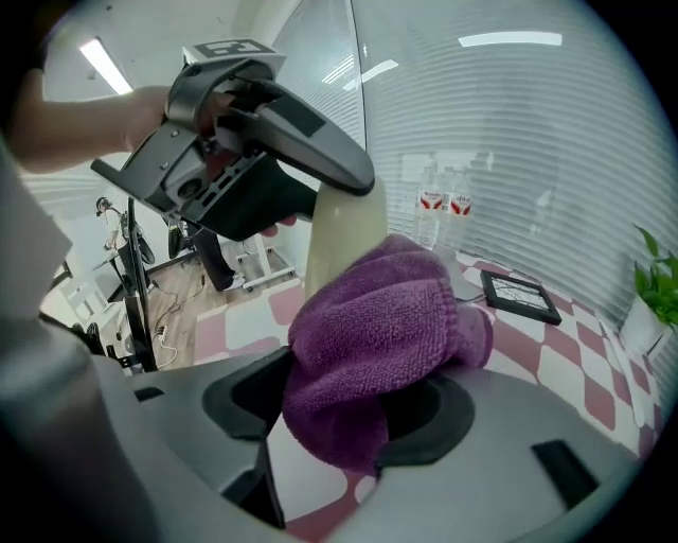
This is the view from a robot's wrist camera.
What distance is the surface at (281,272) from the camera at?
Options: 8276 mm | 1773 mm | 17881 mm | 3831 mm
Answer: 1773 mm
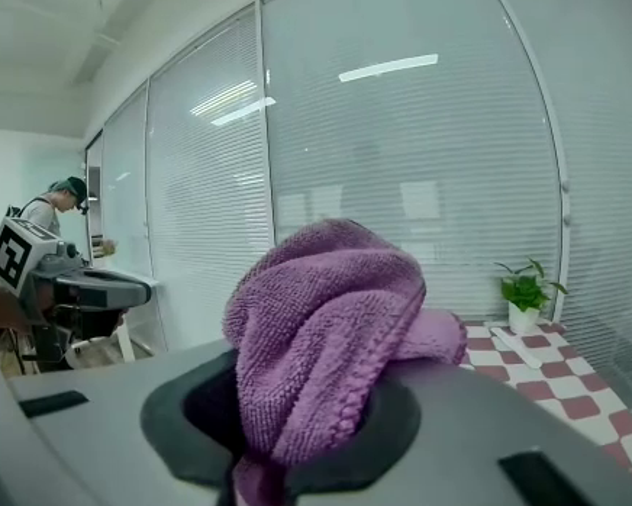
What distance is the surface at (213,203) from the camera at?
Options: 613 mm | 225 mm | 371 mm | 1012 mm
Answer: 1012 mm
